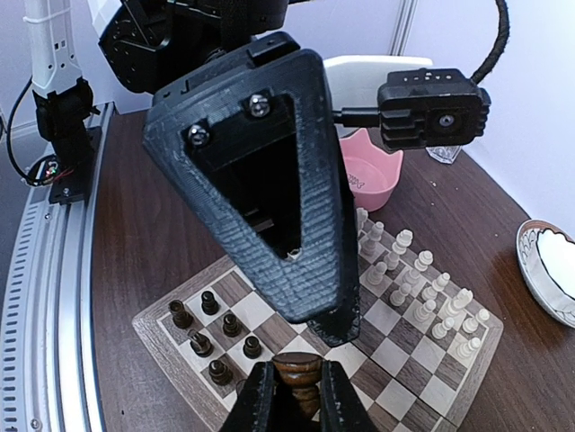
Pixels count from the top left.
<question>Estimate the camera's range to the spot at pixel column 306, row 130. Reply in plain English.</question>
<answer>The distance between the camera and the spot at pixel column 306, row 130 comes out to 83 mm.</answer>
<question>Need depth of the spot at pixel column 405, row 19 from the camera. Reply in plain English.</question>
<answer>By my estimate, the spot at pixel column 405, row 19 is 659 mm from the camera.</answer>
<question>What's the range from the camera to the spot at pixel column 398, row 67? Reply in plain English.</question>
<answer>The distance between the camera and the spot at pixel column 398, row 67 comes out to 127 mm.</answer>
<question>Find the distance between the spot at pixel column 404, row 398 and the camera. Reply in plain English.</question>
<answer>The estimated depth of the spot at pixel column 404, row 398 from the camera is 223 mm.</answer>
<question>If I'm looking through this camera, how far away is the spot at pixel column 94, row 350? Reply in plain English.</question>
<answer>The range from the camera to the spot at pixel column 94, row 350 is 237 mm.</answer>
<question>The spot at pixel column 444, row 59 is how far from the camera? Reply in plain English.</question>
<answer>The distance from the camera to the spot at pixel column 444, row 59 is 605 mm.</answer>
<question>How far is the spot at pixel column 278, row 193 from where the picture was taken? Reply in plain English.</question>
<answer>By my estimate, the spot at pixel column 278, row 193 is 124 mm from the camera.</answer>
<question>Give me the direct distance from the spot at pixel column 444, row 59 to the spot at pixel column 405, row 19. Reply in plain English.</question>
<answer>Taking depth into account, the spot at pixel column 444, row 59 and the spot at pixel column 405, row 19 are 169 mm apart.</answer>
